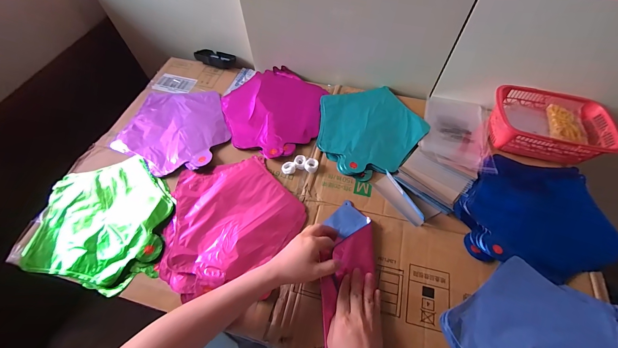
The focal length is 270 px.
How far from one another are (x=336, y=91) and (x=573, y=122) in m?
0.498

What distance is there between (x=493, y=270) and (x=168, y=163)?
638 millimetres

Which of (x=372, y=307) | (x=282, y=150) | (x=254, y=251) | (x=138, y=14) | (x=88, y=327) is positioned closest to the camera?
(x=372, y=307)

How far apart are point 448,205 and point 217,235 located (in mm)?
421

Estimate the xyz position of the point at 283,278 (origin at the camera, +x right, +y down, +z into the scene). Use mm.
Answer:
(-37, 149, 391)

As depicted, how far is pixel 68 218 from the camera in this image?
513 mm

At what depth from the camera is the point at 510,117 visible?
0.610m

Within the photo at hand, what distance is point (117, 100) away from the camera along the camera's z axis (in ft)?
3.186

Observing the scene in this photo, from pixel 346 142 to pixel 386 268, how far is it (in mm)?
268

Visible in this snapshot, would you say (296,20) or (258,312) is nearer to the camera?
(258,312)

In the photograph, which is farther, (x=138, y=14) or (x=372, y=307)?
(x=138, y=14)

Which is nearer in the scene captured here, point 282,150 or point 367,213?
point 367,213

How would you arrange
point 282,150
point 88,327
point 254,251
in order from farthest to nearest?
point 88,327
point 282,150
point 254,251

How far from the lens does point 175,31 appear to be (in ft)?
3.103

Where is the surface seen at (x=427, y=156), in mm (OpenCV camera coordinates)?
(242, -37, 557)

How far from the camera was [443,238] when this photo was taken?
19.10 inches

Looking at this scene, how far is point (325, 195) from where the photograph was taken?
1.754 feet

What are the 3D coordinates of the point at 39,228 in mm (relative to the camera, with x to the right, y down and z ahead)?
(-502, 102, 507)

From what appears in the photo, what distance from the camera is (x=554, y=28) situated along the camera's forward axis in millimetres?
528

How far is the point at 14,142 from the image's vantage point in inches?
30.97

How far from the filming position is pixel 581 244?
0.468 m

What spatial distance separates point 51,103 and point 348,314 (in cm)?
105.6

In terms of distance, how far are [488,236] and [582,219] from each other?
0.182 metres
